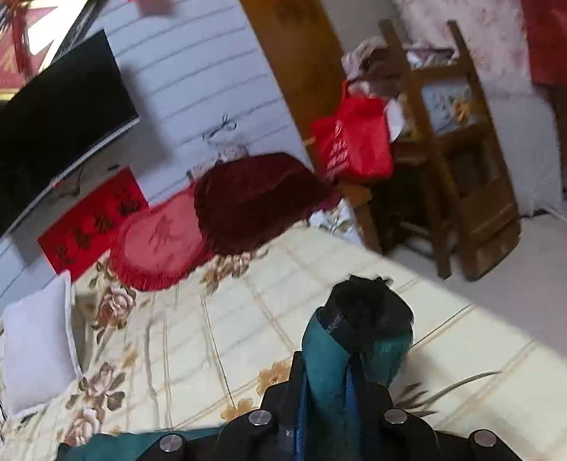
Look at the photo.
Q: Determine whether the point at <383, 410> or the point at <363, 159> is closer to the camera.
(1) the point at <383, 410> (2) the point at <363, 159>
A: (1)
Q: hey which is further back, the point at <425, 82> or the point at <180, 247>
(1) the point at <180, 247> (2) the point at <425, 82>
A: (1)
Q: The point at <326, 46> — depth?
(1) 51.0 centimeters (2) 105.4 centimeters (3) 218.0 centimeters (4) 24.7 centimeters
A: (2)
